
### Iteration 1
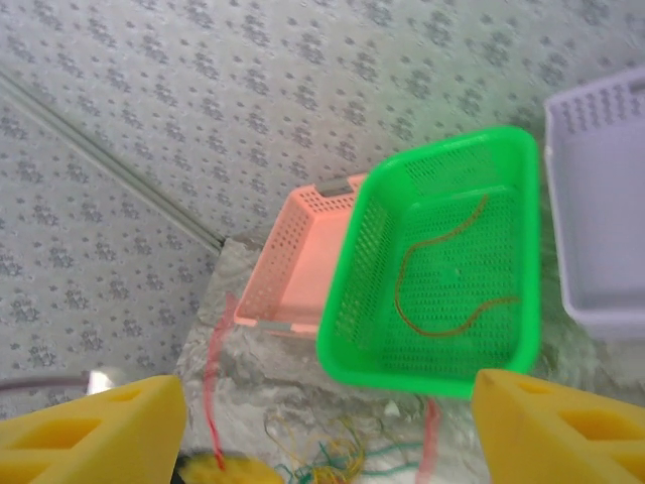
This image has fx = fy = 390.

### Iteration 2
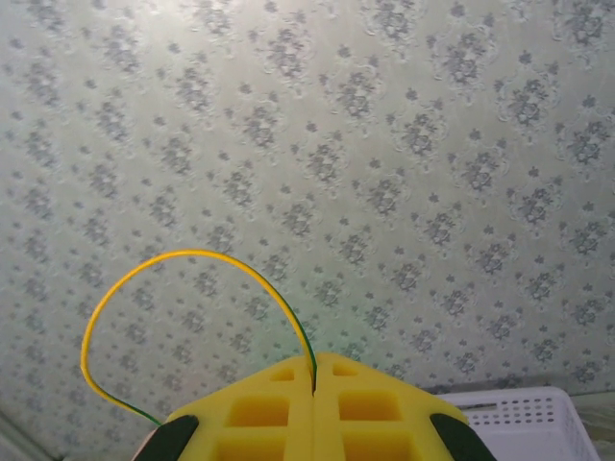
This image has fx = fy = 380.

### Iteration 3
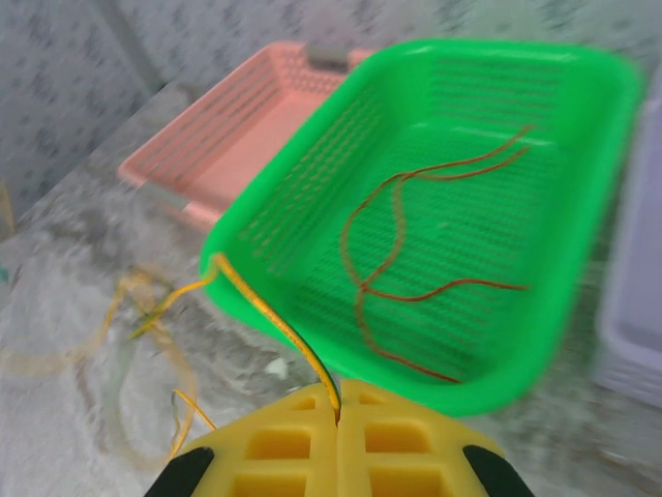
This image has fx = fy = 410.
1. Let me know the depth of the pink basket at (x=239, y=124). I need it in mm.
582 mm
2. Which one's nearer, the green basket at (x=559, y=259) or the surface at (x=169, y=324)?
the green basket at (x=559, y=259)
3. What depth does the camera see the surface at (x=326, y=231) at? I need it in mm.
427 mm
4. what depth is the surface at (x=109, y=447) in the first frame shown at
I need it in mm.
65 mm
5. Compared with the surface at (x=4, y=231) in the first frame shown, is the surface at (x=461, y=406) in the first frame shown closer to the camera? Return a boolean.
true
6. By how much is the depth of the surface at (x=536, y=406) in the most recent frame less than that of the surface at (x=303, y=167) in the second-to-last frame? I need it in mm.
175 mm
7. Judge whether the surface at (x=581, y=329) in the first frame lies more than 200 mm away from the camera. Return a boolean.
true
